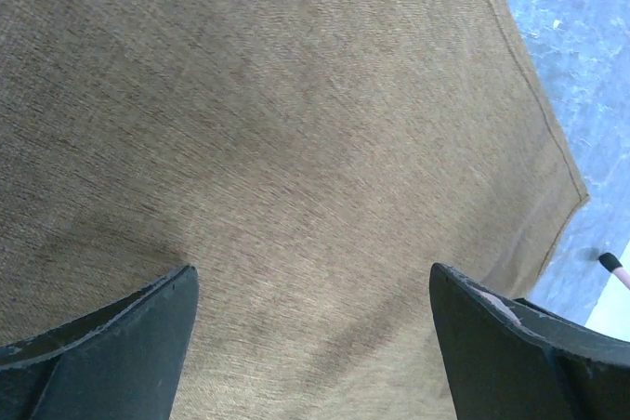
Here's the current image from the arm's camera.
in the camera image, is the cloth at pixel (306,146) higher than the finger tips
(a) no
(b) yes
(b) yes
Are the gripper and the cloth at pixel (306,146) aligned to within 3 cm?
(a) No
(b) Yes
(b) Yes
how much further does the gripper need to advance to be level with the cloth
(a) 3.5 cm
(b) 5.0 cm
(b) 5.0 cm
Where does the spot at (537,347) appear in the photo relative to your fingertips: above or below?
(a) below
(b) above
(a) below
